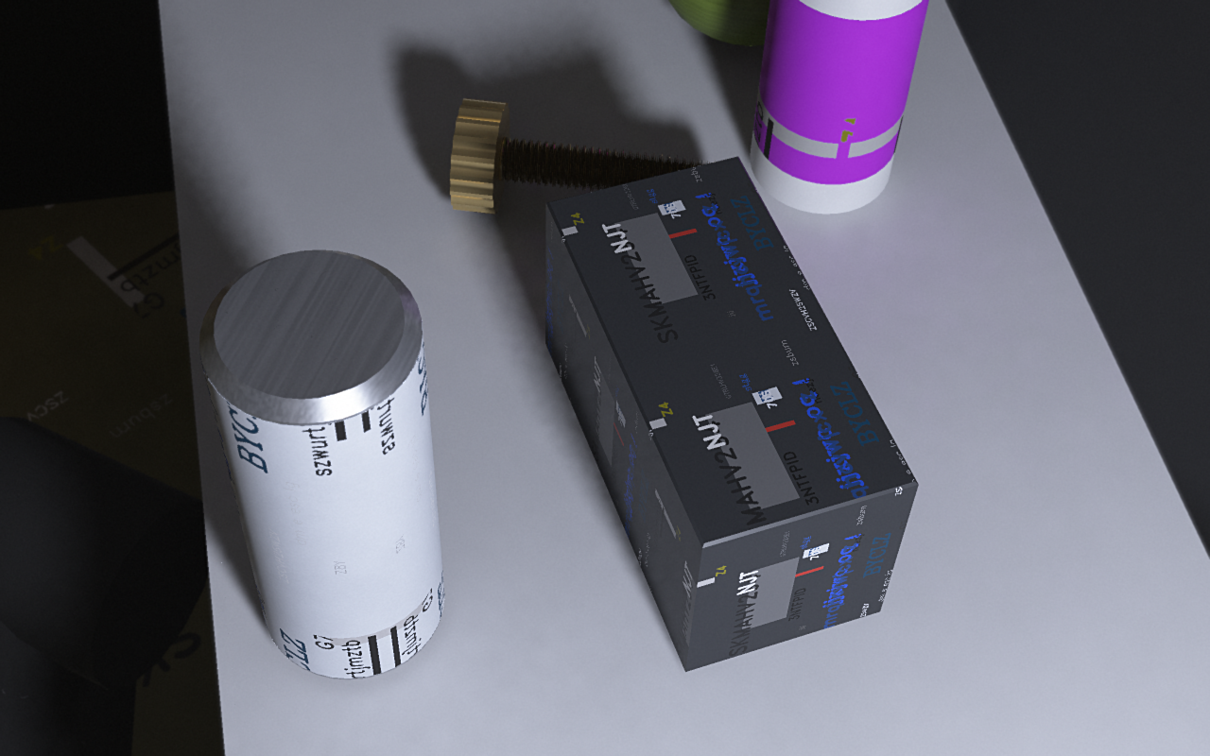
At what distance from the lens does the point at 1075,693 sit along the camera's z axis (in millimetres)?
524

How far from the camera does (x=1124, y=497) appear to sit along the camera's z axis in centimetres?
56.6

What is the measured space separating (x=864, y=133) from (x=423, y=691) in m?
0.238

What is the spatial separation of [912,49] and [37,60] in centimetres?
68.5

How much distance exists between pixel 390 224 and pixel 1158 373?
6.341ft

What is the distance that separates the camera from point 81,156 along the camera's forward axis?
1.168 m

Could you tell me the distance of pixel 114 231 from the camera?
4.248 ft

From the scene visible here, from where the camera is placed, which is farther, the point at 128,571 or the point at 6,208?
the point at 6,208

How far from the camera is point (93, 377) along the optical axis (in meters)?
1.216

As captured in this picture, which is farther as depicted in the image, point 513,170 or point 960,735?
point 513,170

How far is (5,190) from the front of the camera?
117.9 centimetres

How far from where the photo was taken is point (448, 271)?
61.4 cm

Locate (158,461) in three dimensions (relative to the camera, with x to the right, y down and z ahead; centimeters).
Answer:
(-29.2, 5.5, 117.6)

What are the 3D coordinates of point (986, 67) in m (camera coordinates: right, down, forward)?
(0.577, -0.470, 2.727)

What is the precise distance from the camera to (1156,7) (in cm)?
282.1

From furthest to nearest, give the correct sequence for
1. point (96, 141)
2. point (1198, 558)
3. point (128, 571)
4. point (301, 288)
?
point (96, 141) > point (128, 571) > point (1198, 558) > point (301, 288)

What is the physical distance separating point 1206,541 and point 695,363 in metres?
1.876
